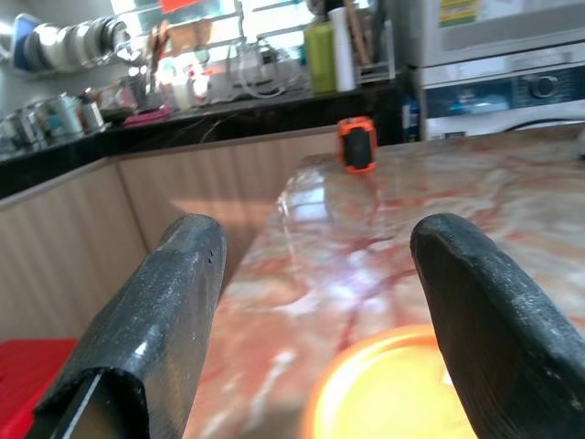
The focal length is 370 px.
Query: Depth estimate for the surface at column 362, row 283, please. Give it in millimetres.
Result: Somewhere near 375 millimetres.
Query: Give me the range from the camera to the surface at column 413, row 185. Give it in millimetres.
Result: Estimated at 601 millimetres.
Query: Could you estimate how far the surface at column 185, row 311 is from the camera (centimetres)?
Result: Maybe 6.6 centimetres.
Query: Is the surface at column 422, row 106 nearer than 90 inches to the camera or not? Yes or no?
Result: Yes
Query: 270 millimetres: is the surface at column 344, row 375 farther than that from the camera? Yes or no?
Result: No
